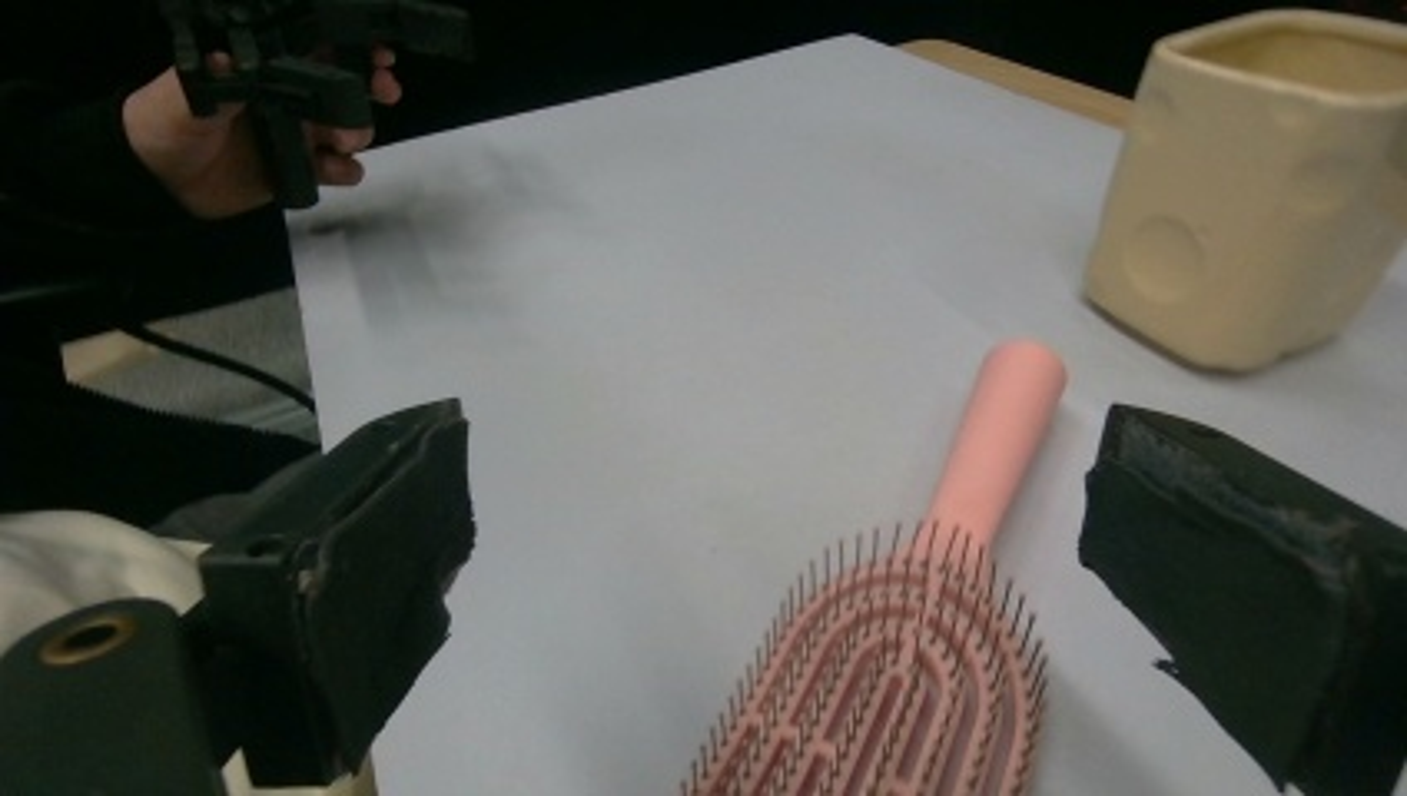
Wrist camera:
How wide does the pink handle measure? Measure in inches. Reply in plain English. 0.9 inches wide.
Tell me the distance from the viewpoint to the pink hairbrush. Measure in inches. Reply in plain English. Close to 7.4 inches.
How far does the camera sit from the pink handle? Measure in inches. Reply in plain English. It's roughly 9.8 inches from the lens.
